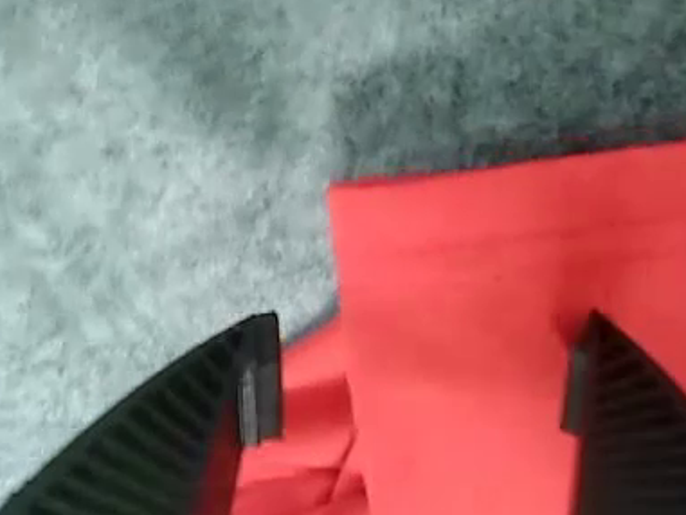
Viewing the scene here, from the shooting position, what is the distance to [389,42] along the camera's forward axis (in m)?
0.131

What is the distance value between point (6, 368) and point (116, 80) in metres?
0.065

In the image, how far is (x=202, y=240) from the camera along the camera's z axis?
0.148m

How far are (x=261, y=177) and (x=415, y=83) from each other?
1.23 inches

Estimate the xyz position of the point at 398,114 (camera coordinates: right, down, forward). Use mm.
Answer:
(10, -25, 138)

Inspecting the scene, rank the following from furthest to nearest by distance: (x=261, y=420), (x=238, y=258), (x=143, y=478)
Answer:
1. (x=238, y=258)
2. (x=261, y=420)
3. (x=143, y=478)

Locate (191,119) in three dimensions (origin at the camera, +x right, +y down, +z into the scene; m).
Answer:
(-0.025, -0.023, 0.133)

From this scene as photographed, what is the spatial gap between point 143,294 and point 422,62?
6.7 cm

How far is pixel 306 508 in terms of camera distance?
17.7 centimetres

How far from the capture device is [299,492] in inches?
6.95

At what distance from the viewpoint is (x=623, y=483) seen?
0.310 feet

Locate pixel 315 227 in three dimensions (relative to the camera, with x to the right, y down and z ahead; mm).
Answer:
(-5, -5, 149)

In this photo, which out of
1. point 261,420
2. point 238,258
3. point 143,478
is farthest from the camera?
point 238,258

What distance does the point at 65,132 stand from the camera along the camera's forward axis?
5.18 inches

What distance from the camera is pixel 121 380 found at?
16.5 cm

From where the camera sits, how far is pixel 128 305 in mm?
154

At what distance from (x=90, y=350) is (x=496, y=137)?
87 millimetres

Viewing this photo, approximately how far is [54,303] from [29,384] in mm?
21

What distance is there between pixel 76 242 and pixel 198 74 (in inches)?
1.54

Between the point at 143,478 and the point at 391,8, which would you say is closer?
the point at 143,478

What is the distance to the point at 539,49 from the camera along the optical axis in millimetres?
135

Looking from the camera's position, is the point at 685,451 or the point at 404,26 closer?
the point at 685,451
